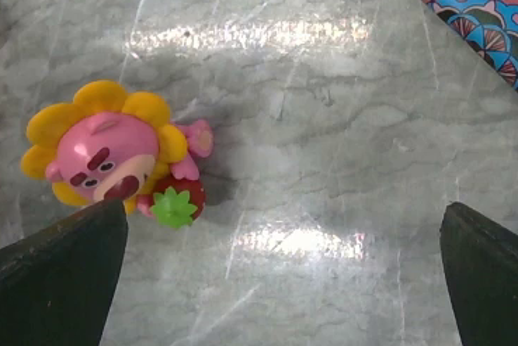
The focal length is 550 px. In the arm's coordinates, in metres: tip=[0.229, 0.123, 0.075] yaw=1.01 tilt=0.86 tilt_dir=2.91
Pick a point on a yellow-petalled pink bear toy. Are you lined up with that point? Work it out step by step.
Yellow-petalled pink bear toy: pixel (113, 156)
Where the gripper would land if lowered vertically: (348, 181)
Error right in the picture ~ -0.069 m
Error up in the picture ~ 0.011 m
Picture right, in the arm's axes = (cos(yaw), sin(yaw)) = (cos(1.01), sin(1.01)) = (0.532, 0.847)
Picture up, in the arm's axes = (-sin(yaw), cos(yaw)) = (-0.847, 0.532)
Move = error right * picture right + error up * picture up = -0.069 * (0.532, 0.847) + 0.011 * (-0.847, 0.532) = (-0.046, -0.053) m
Goal = tip + move = (0.229, 0.123) + (-0.046, -0.053) = (0.183, 0.070) m
Length of the move = sqrt((-0.046)**2 + (-0.053)**2) = 0.070 m
Lined up (within 0.02 m)? 0.070 >= 0.02, so no
